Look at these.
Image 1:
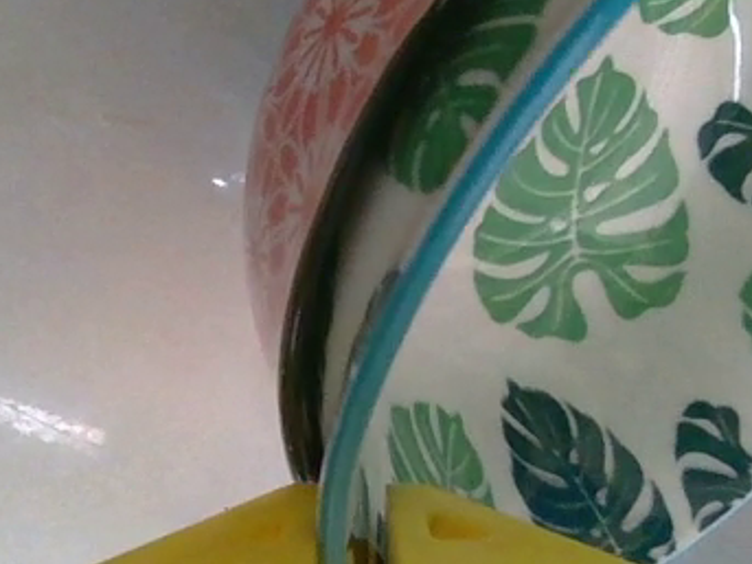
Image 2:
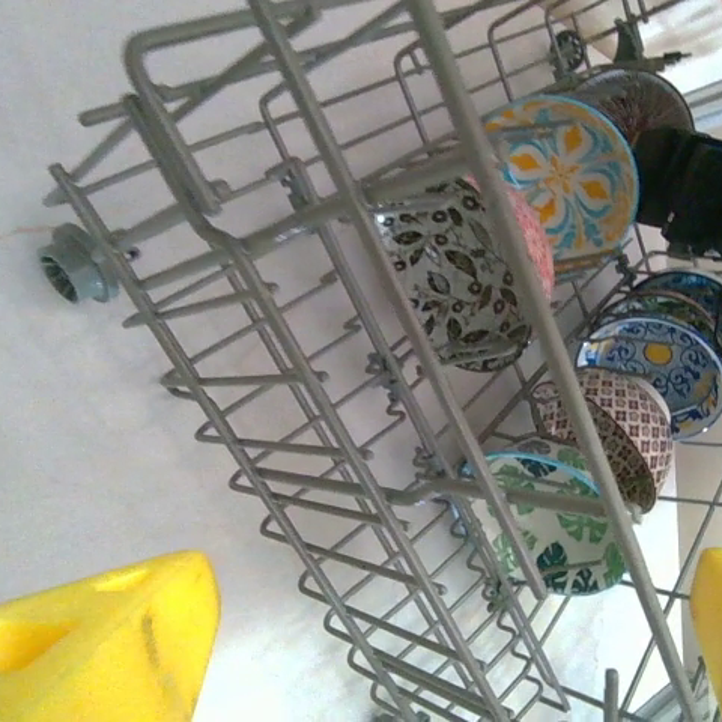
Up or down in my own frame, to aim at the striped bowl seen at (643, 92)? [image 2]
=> Up
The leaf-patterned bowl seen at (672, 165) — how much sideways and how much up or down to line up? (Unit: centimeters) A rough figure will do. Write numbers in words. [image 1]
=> Six centimetres to the right, one centimetre up
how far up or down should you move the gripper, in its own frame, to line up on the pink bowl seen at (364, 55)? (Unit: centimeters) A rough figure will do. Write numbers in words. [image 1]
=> Five centimetres up
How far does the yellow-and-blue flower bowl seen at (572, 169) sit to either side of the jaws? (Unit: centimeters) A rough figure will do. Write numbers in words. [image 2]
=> Eight centimetres to the right
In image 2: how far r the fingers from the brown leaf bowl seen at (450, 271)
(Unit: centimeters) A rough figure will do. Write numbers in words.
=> Twenty-eight centimetres
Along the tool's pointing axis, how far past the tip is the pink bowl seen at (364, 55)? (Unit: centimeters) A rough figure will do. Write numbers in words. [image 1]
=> One centimetre
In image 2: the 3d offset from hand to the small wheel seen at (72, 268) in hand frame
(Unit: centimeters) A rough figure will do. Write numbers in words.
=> Fifteen centimetres to the left, zero centimetres up, sixteen centimetres forward
